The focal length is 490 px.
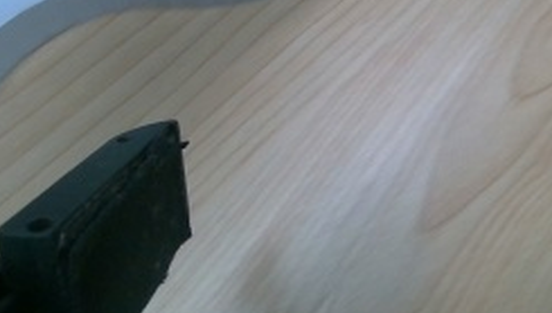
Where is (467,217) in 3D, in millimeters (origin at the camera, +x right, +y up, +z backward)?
(57, -18, -140)

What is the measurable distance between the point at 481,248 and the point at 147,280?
9.4 centimetres

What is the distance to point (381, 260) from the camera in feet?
0.455

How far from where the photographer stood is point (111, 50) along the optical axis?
6.97 inches

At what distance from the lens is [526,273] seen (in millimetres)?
132

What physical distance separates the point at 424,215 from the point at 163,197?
3.24 inches

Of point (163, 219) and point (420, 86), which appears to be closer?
point (163, 219)

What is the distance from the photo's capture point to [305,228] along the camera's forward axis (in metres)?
0.145

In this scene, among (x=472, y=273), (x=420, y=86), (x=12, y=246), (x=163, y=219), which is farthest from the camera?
(x=420, y=86)

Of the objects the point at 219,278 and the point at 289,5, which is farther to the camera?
the point at 289,5

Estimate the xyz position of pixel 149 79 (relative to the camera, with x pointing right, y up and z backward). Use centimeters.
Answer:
(-4.2, 2.6, -17.1)

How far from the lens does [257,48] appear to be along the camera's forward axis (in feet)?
0.558

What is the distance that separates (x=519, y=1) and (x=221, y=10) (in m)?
0.110

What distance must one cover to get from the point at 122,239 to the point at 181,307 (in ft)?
0.230

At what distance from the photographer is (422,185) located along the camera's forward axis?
0.475 feet

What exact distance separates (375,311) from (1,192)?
0.384ft

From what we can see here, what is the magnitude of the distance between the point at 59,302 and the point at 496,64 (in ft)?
0.475

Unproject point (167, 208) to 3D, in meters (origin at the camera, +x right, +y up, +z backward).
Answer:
(-0.019, -0.009, -0.091)

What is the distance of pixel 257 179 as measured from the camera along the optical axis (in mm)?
152

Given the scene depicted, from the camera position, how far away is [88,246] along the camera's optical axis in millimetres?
70

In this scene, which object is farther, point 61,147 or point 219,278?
point 61,147

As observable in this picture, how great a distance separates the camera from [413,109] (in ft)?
0.507

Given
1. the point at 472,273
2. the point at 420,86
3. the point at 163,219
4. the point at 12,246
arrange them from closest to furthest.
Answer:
the point at 12,246
the point at 163,219
the point at 472,273
the point at 420,86
